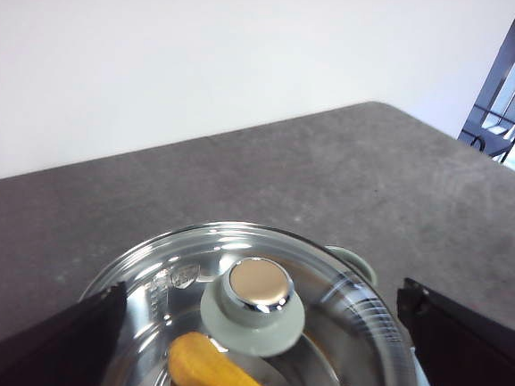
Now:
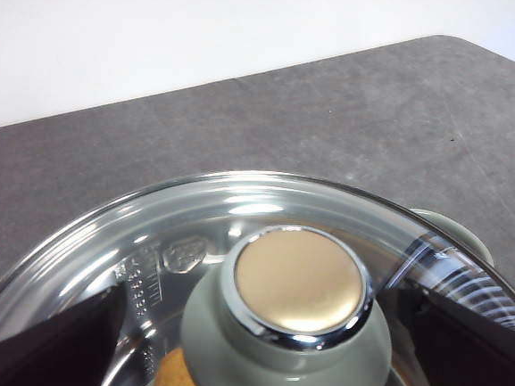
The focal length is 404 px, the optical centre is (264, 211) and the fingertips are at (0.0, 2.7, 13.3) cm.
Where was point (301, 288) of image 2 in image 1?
[260, 287]
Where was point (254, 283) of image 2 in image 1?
[239, 285]
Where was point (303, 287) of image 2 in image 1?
[261, 286]
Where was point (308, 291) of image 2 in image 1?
[263, 288]
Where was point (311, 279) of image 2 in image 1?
[265, 283]
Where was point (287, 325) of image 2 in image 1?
[254, 302]
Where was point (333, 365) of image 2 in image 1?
[274, 322]
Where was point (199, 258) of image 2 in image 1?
[193, 279]
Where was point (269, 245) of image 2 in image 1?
[246, 267]
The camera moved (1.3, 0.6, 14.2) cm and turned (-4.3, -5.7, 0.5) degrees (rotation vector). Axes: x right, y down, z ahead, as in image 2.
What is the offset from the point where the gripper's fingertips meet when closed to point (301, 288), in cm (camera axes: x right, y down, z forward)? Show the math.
In image 1: (260, 287)
Lens distortion: small
Corrected for the turn = (260, 287) rotated by (4.3, 5.7, -0.5) degrees = (301, 256)
Disparity in y = 256 - 288 = -32 px
Pixels from centre = 256 - 211 = 45 px
Depth = (focal length * move down - pixels from centre * move ahead) / disparity = (404 * 0.6 - 45 * 14.2) / (-32) = (242.4 - 639) / (-32) = -396.6 / (-32) = 12.4 cm
Right of the camera = (x - centre x) * depth / focal length = (301 - 264) * 12.4 / 404 = 1.1 cm
Down from the camera = (y - centre y) * depth / focal length = (288 - 211) * 12.4 / 404 = 2.4 cm
Offset = (right, down, depth) - fingertips = (1.1, 2.4, 12.4) - (0.0, 2.7, 13.3) = (1.1, -0.3, -0.9) cm
Would the fingertips close on that exact spot? yes
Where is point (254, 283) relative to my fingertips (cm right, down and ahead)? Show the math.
In image 1: (239, 285)
Lens distortion: small
Corrected for the turn = (239, 285) rotated by (4.3, 5.7, -0.5) degrees = (280, 254)
Disparity in y = 254 - 283 = -29 px
Pixels from centre = 254 - 211 = 43 px
Depth = (focal length * move down - pixels from centre * move ahead) / disparity = (404 * 0.6 - 43 * 14.2) / (-29) = (242.4 - 610.6) / (-29) = -368.2 / (-29) = 12.7 cm
Right of the camera = (x - centre x) * depth / focal length = (254 - 264) * 12.7 / 404 = -0.3 cm
Down from the camera = (y - centre y) * depth / focal length = (283 - 211) * 12.7 / 404 = 2.3 cm
Offset = (right, down, depth) - fingertips = (-0.3, 2.3, 12.7) - (0.0, 2.7, 13.3) = (-0.3, -0.4, -0.6) cm
Would the fingertips close on that exact spot? yes
